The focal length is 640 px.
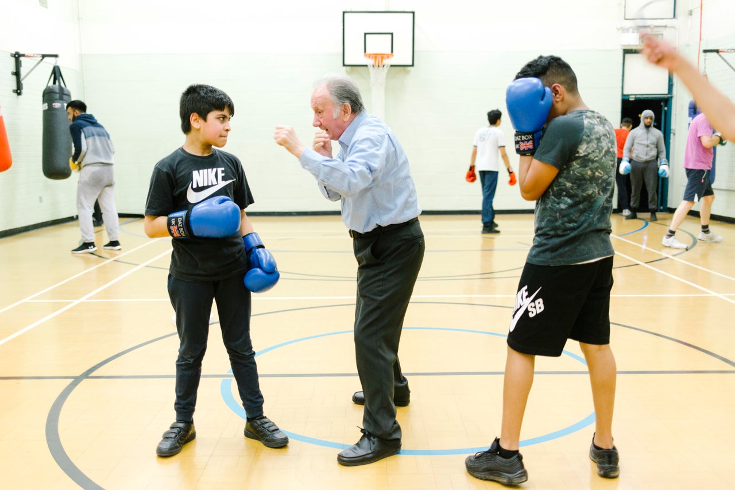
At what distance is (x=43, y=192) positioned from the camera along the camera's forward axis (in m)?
10.2

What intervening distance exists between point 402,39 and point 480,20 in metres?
1.50

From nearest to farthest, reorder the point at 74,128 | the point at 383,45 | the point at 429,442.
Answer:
the point at 429,442, the point at 74,128, the point at 383,45

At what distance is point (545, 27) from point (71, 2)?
8.39 m

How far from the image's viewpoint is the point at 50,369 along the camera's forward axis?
3631 mm

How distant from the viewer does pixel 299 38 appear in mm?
11555

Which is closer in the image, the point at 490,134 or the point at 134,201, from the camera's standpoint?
the point at 490,134

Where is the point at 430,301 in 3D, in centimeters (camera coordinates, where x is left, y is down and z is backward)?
(-52, 46, -524)

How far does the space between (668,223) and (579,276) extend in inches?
355

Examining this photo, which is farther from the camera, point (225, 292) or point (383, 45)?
point (383, 45)

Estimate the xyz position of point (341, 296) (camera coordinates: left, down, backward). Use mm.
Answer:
(222, 439, -5430)

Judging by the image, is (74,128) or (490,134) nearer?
(74,128)

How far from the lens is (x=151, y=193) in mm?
2625

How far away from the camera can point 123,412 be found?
305 centimetres

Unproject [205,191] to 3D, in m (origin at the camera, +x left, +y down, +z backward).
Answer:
(0.68, -0.22, -2.67)

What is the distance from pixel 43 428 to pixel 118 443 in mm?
428

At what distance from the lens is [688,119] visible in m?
11.3

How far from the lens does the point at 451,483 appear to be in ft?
7.82

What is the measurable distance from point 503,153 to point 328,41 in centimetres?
436

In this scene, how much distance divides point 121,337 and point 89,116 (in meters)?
4.46

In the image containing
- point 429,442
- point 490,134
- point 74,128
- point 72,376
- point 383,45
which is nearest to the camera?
point 429,442

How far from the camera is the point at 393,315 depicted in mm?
2574

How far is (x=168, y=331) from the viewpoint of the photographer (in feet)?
14.5
